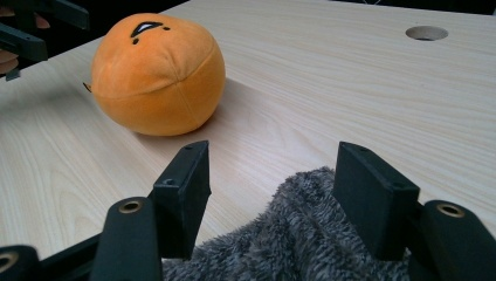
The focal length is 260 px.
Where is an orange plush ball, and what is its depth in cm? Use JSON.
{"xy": [159, 69], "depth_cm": 20.3}
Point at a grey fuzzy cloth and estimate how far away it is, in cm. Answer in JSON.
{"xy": [302, 224], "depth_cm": 12.2}
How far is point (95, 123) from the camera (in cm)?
30.9
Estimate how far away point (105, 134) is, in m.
0.289
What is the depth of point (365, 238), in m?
0.080
